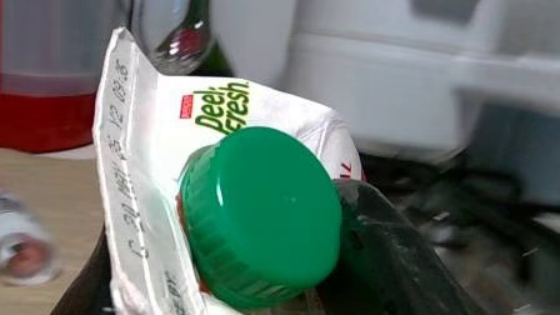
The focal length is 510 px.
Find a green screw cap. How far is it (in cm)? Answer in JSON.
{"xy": [259, 215], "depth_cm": 7.3}
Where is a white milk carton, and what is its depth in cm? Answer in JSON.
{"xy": [235, 135], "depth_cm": 7.9}
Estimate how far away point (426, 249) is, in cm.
7.0
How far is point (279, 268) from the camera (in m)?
0.070
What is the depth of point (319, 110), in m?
0.118
